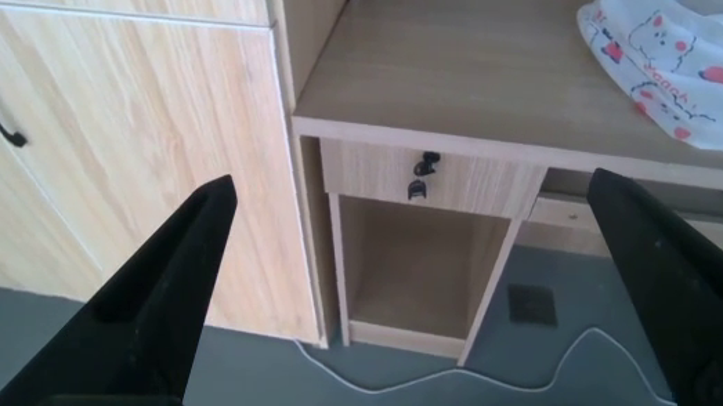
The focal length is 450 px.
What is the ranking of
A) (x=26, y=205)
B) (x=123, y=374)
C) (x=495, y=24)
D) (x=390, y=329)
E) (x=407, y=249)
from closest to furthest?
(x=123, y=374), (x=495, y=24), (x=26, y=205), (x=390, y=329), (x=407, y=249)

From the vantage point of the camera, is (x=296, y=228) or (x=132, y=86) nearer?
(x=132, y=86)

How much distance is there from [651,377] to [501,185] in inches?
28.70

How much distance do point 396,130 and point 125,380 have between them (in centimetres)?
46.7

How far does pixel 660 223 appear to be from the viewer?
0.102 meters

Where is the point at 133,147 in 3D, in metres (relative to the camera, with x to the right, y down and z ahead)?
(-0.302, -0.073, 0.606)

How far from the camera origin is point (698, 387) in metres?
0.085

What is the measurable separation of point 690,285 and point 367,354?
3.195ft

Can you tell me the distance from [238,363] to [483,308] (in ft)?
1.780

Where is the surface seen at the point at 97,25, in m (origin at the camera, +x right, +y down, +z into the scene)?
(-0.277, -0.186, 0.481)

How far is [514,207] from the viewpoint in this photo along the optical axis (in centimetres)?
60.0

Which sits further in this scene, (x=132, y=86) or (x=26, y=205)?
(x=26, y=205)

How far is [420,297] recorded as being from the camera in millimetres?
978

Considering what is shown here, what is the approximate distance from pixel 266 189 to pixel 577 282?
33.52 inches

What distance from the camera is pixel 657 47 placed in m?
0.498

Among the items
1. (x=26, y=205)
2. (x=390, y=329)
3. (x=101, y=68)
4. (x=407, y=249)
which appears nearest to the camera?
(x=101, y=68)

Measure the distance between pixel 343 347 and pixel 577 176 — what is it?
0.649 m

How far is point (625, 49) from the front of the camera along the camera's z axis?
0.541 metres

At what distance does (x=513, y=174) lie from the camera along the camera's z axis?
21.88 inches

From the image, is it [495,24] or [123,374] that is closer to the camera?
[123,374]

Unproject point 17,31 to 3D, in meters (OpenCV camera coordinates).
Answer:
(-0.377, -0.189, 0.502)

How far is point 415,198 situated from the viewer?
2.007 feet

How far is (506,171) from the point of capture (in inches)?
21.87
